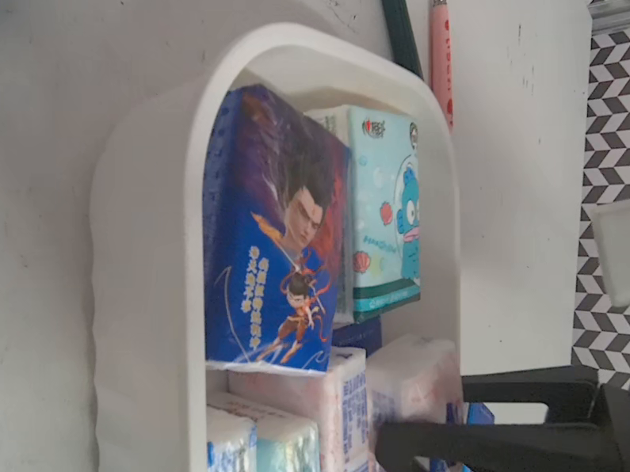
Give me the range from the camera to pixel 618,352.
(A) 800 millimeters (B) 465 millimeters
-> A
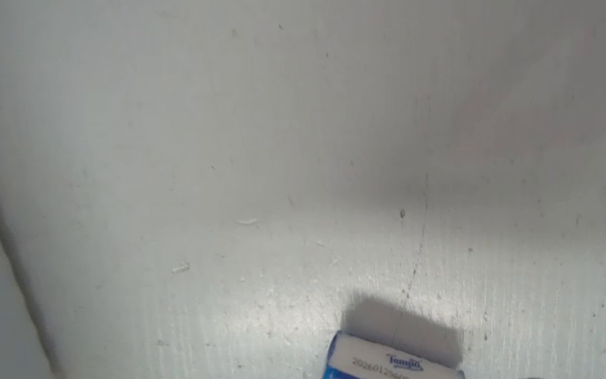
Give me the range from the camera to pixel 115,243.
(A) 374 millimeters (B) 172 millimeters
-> B
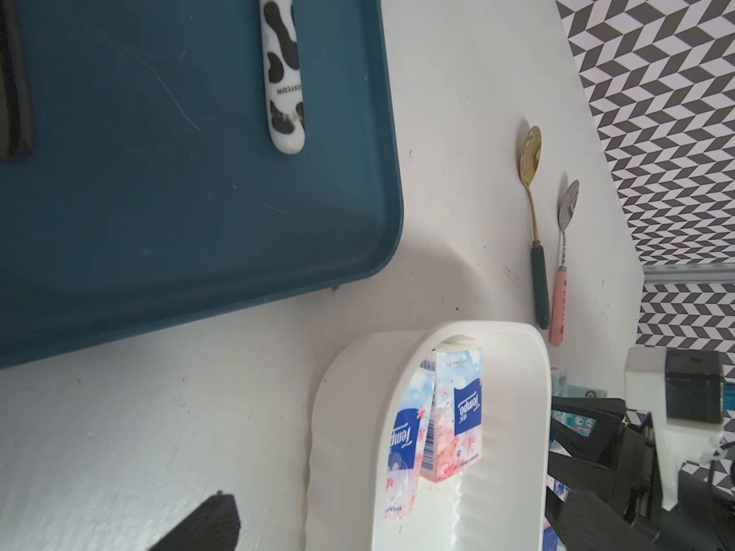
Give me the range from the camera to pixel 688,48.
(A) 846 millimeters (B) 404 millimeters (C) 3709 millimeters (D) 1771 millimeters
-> B
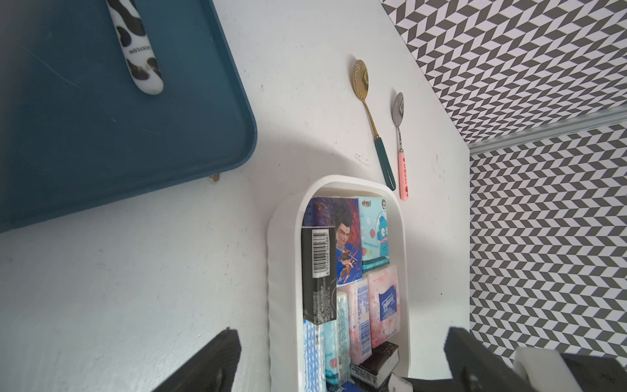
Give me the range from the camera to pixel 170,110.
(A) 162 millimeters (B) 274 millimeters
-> A
